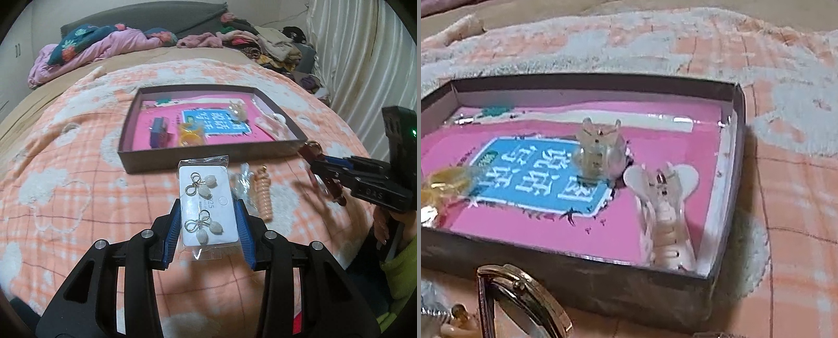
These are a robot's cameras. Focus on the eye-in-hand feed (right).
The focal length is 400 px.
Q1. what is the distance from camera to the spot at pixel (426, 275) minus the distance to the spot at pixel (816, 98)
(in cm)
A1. -19.8 cm

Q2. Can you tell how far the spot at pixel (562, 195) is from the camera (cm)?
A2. 26.7 cm

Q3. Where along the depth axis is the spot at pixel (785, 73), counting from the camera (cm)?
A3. 47.2 cm

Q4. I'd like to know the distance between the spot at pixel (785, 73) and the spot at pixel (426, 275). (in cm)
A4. 45.7 cm

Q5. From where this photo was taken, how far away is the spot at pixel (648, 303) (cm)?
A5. 16.9 cm

